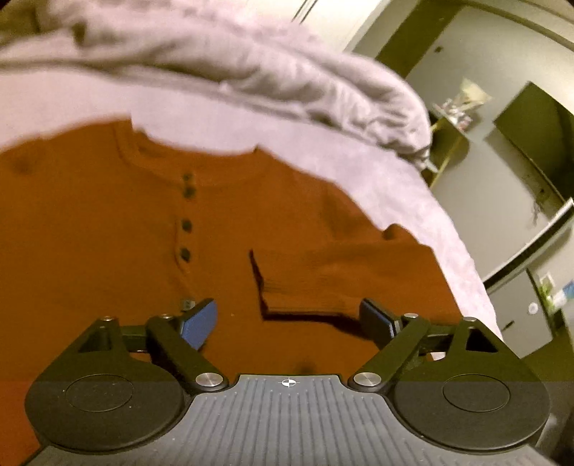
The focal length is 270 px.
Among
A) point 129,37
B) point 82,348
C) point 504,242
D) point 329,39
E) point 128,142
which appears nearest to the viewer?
point 82,348

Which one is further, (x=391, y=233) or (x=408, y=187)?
(x=408, y=187)

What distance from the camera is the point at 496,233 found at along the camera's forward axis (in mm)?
1441

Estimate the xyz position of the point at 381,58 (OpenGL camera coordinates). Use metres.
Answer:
(1.265, 2.420, -2.870)

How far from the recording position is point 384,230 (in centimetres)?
36.0

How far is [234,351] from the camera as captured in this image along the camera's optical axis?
0.17 meters

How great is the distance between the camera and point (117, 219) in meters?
0.18

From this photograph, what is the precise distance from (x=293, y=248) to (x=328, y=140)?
0.31m

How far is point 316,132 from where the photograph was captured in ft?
1.60

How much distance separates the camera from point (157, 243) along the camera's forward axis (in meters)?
0.19

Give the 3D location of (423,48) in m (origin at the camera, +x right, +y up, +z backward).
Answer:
(1.559, 2.171, -2.214)

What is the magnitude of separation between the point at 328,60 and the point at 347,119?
0.17 meters

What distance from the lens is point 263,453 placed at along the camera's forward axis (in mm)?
38

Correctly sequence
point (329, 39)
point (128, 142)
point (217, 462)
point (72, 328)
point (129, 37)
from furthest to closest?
point (329, 39) → point (129, 37) → point (128, 142) → point (72, 328) → point (217, 462)

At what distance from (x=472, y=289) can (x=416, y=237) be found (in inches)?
6.76

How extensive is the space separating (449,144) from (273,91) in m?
1.97

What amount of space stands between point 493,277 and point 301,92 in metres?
1.42

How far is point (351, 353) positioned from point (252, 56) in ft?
1.57

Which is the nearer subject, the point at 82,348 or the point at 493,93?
the point at 82,348

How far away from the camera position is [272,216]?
0.27m

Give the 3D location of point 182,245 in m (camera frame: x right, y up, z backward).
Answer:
(-0.082, -0.006, -0.197)

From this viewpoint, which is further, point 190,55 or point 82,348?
point 190,55

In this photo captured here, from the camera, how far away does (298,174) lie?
0.34 meters
